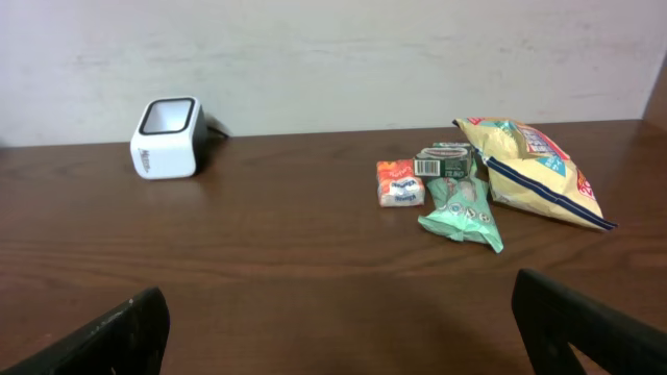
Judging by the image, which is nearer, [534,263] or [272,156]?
[534,263]

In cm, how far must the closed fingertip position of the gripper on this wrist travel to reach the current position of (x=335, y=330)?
19.7

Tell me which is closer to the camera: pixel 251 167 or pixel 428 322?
pixel 428 322

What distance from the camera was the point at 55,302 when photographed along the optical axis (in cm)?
31.1

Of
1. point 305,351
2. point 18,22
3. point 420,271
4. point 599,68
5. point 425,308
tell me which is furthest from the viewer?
point 599,68

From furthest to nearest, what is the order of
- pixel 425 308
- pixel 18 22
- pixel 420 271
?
1. pixel 18 22
2. pixel 420 271
3. pixel 425 308

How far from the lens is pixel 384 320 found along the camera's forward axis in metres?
0.280

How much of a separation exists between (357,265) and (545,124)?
0.492 m

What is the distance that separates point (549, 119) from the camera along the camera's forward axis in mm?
604

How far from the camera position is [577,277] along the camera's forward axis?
0.308 meters

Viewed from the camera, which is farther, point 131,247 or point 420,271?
point 131,247

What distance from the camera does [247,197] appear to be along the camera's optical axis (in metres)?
0.447

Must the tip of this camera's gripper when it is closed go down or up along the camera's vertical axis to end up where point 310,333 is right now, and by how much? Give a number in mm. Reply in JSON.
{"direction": "down", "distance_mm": 85}

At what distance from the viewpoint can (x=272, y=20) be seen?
50.8 centimetres

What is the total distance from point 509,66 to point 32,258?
0.705 meters

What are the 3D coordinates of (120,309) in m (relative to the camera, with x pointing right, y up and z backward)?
(-0.047, -0.028, -0.076)

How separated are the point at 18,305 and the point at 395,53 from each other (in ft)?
1.834

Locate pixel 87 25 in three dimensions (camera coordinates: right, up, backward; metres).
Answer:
(-0.371, 0.244, -0.509)

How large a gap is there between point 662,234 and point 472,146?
21.9 cm

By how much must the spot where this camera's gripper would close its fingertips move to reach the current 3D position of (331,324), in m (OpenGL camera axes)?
(0.001, -0.080, -0.185)

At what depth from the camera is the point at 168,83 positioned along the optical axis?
55.8cm

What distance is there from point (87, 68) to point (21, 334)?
1.415 feet

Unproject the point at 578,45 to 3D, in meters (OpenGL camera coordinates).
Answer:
(0.401, 0.227, -0.540)

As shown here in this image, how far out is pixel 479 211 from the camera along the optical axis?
1.123 ft

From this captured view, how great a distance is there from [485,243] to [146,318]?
0.327 m

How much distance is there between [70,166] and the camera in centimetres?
55.0

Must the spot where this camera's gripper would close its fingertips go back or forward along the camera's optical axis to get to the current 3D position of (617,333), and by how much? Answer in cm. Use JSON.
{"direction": "back", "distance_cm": 3.4}
